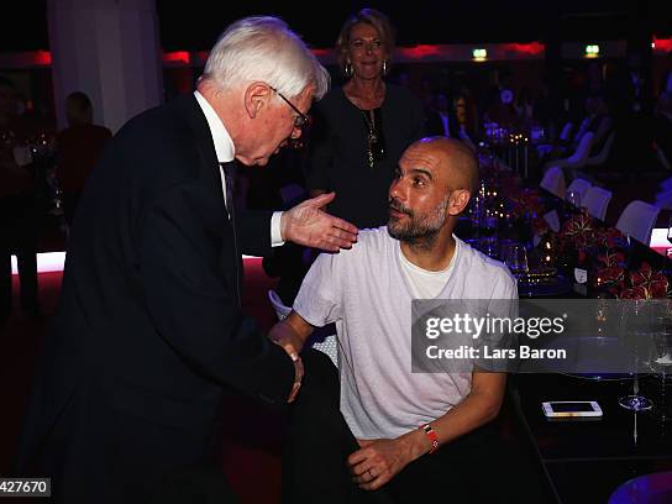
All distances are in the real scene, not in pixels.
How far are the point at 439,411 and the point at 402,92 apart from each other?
7.14ft

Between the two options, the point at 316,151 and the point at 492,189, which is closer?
the point at 316,151

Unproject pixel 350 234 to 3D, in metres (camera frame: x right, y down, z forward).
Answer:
(0.04, -0.05, 2.44)

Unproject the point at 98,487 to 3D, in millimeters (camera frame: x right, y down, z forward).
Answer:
(-564, 558, 1906)

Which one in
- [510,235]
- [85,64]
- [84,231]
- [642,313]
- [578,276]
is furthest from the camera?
[85,64]

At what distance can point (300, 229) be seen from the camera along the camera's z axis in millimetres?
2489

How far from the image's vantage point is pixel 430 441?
229 cm

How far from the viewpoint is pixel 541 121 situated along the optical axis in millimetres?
14248

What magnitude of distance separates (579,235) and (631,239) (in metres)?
0.72

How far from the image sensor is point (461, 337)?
8.21 ft

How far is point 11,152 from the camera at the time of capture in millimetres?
5603

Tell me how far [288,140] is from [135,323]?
629 mm

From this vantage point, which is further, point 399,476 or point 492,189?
point 492,189

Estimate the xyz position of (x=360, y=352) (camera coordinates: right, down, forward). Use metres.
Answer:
(0.08, 0.32, 2.54)

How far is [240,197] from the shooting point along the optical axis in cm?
1003

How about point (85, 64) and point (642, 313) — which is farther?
point (85, 64)

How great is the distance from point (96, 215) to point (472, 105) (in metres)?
13.4

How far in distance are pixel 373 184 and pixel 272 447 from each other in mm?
1385

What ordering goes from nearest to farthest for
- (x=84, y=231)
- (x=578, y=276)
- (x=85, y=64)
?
(x=84, y=231)
(x=578, y=276)
(x=85, y=64)

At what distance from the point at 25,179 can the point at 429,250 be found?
409cm

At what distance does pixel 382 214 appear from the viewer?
4025mm

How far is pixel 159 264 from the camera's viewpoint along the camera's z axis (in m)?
1.70

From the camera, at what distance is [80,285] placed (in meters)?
1.86
